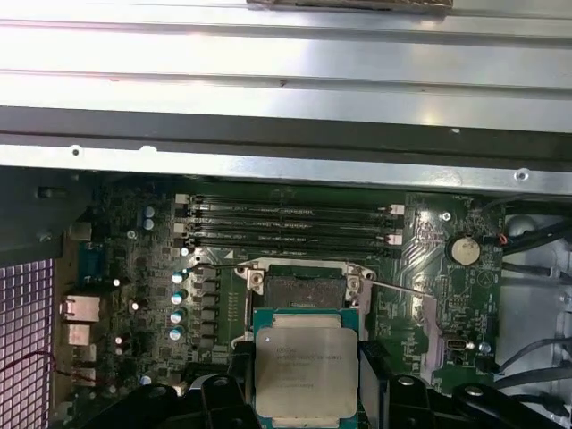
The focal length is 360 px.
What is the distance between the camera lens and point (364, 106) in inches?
11.08

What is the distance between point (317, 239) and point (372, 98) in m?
0.122

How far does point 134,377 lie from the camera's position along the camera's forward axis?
0.865 ft

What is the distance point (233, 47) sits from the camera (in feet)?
0.919

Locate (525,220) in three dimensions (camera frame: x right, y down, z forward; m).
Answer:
(0.186, 0.000, 0.271)

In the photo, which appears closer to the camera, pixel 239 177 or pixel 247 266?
pixel 239 177

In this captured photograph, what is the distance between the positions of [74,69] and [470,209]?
0.323 meters

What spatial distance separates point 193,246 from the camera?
257mm

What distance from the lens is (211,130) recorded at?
10.8 centimetres

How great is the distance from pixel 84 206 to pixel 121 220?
50 mm

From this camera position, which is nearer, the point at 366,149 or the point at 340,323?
the point at 366,149

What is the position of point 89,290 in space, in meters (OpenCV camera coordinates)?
(-0.136, 0.049, 0.246)

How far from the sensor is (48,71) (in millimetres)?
278

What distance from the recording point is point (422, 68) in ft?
0.911

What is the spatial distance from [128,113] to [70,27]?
0.242 metres

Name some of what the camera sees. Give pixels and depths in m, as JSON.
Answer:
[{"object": "cpu", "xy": [306, 368], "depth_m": 0.148}, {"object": "dark square socket", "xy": [299, 288], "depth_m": 0.258}]

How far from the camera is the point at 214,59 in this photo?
28.1 centimetres

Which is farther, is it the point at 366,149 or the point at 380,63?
the point at 380,63
